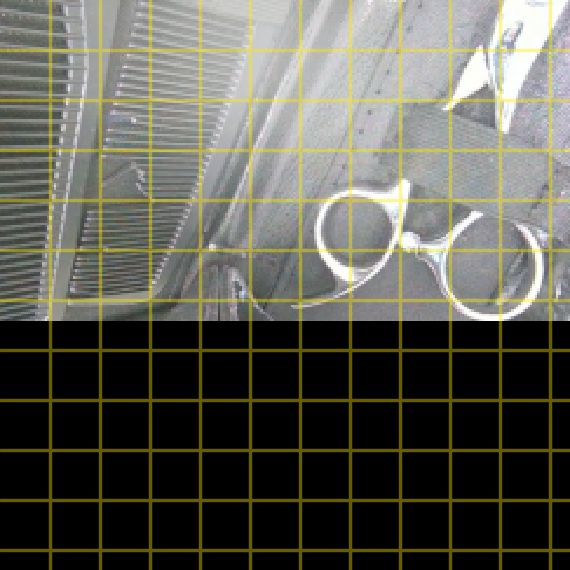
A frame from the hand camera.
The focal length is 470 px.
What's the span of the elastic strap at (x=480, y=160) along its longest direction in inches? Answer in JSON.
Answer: {"answer_in": 1.7}
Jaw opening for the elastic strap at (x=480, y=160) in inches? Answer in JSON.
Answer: {"answer_in": 0.8}
